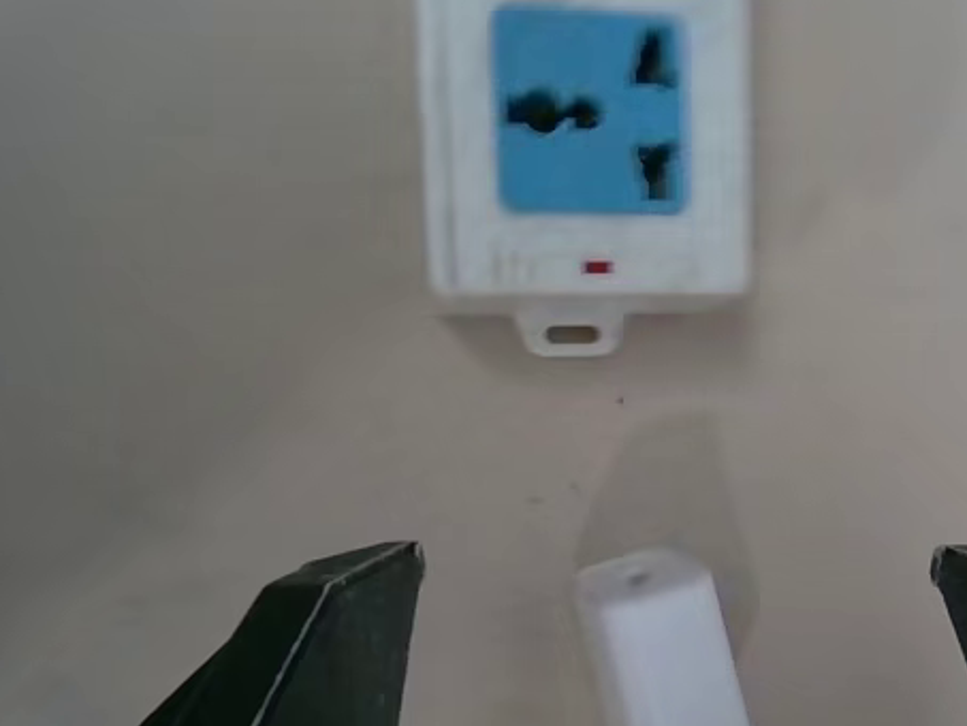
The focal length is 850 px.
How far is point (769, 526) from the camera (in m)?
0.208
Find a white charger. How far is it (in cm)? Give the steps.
Pixel: (671, 688)
Edges: (605, 708), (737, 674)
Span in pixels = √((737 - 605)² + (708 - 674)²) = 136 px
Physical span ≈ 2.8 cm
Distance from the camera = focal length × physical span / span in pixels = 850 × 2.8 / 136 = 17.5 cm
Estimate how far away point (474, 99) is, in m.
0.146
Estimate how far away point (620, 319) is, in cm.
18.3
